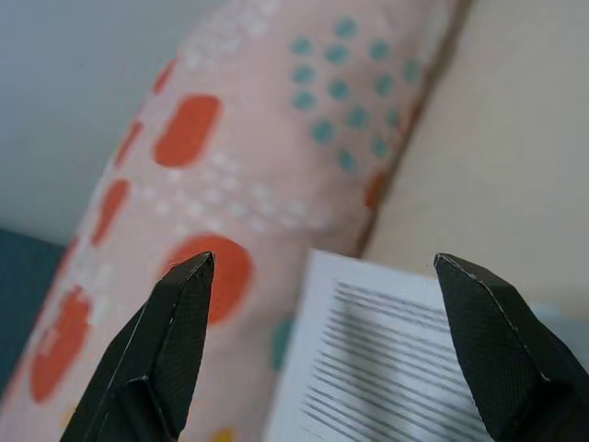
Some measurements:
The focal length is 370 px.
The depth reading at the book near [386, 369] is 0.163 m.
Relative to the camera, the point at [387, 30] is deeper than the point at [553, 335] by 0.154 m.
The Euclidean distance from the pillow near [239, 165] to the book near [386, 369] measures 0.127 m.
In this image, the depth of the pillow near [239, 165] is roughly 0.207 m.
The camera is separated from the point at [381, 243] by 0.234 m.
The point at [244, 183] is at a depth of 0.203 m.
